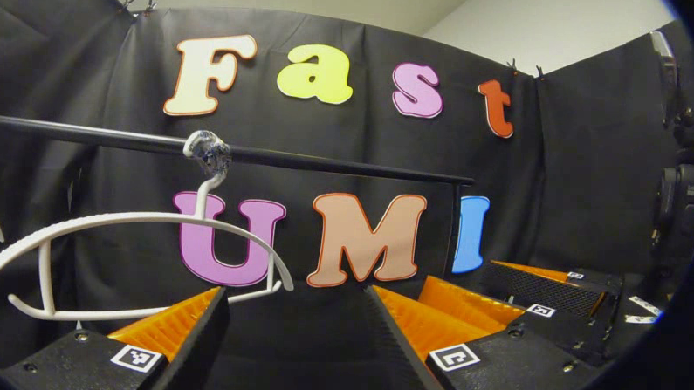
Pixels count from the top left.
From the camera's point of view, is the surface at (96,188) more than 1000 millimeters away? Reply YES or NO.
NO

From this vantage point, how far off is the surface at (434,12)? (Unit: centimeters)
156.8 centimeters

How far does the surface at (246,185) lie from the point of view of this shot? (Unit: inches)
27.1 inches

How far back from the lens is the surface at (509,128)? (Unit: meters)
0.916 meters

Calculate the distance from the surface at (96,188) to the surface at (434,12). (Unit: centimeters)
229.1 centimeters

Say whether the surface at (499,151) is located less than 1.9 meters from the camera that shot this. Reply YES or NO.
YES

